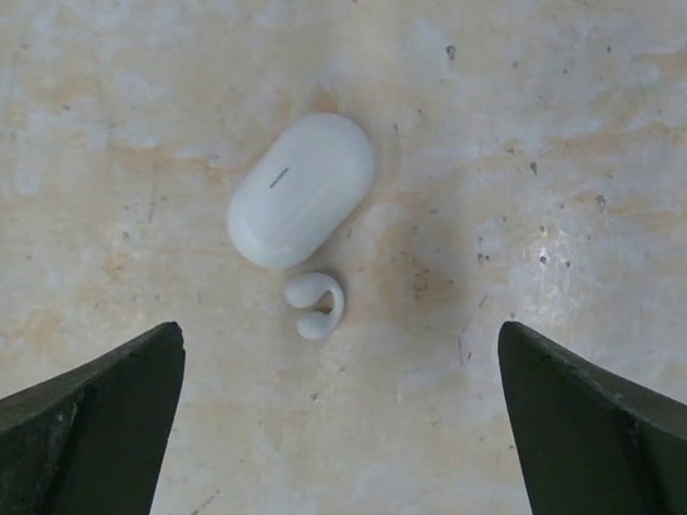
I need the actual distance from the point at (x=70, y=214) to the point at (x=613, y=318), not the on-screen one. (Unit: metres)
0.236
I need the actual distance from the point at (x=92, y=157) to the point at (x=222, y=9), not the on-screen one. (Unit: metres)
0.085
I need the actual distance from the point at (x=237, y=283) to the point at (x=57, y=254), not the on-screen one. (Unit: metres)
0.084
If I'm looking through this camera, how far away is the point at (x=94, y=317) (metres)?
0.245
